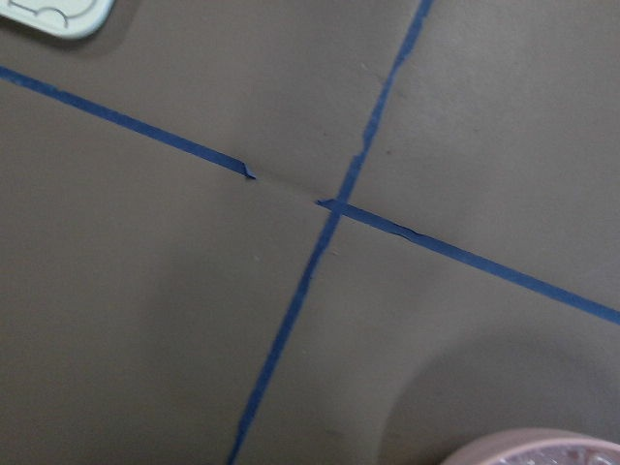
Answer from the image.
Estimate how far from the lens the surface at column 589, row 128 is.
(A) 37 centimetres (B) 173 centimetres (C) 62 centimetres (D) 104 centimetres
(A)
Please give distance of the surface at column 426, row 421 from the surface at column 352, row 404.
(A) 6 centimetres (B) 3 centimetres (C) 11 centimetres
(A)
Distance from the surface at column 356, row 332 to the surface at column 576, row 148?
(A) 24 centimetres (B) 14 centimetres
(A)
Tell me the distance from the viewpoint to the surface at column 313, row 450.
(A) 36 centimetres (B) 20 centimetres
(A)
Please report the distance between the lens and the surface at column 426, row 421.
(A) 74 centimetres (B) 51 centimetres (C) 36 centimetres
(C)
What distance is the surface at column 356, row 332 from the camera at?
(A) 14 centimetres (B) 36 centimetres (C) 23 centimetres
(B)
Distance, the surface at column 589, row 128 to the surface at column 529, row 395?
(A) 3 centimetres (B) 22 centimetres (C) 6 centimetres (D) 12 centimetres
(B)
How much distance separates the camera from the surface at column 352, row 404?
(A) 9 centimetres (B) 4 centimetres (C) 36 centimetres (D) 18 centimetres
(C)
